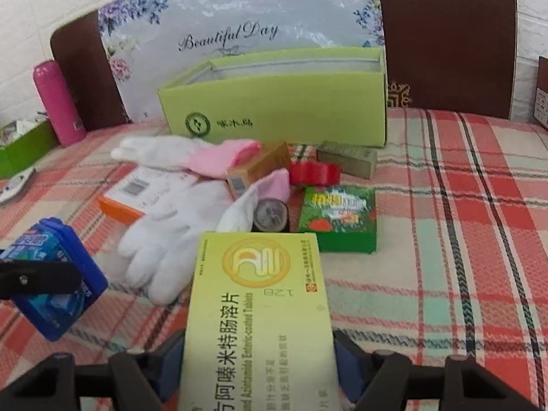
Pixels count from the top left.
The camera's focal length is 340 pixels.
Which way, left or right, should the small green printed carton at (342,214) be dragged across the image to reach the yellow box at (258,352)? Left.
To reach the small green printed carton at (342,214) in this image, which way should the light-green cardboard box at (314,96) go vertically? Down.
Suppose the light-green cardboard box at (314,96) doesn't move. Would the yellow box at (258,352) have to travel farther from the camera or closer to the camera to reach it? Farther.
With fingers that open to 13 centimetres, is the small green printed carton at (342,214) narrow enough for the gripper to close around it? Yes.
